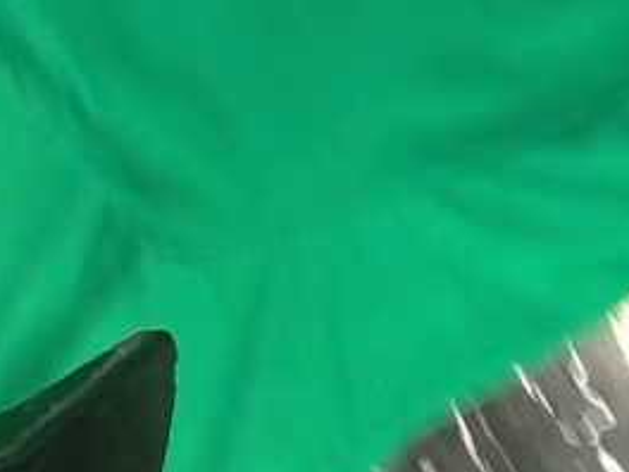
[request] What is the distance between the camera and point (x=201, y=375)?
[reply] Roughly 30.7 centimetres from the viewpoint.
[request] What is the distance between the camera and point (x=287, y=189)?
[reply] Roughly 25.6 centimetres from the viewpoint.
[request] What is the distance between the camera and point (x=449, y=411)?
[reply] Roughly 27.7 centimetres from the viewpoint.
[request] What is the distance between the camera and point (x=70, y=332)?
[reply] Roughly 32.1 centimetres from the viewpoint.
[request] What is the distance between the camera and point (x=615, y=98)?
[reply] Roughly 20.9 centimetres from the viewpoint.
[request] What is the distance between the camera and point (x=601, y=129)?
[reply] Roughly 21.3 centimetres from the viewpoint.
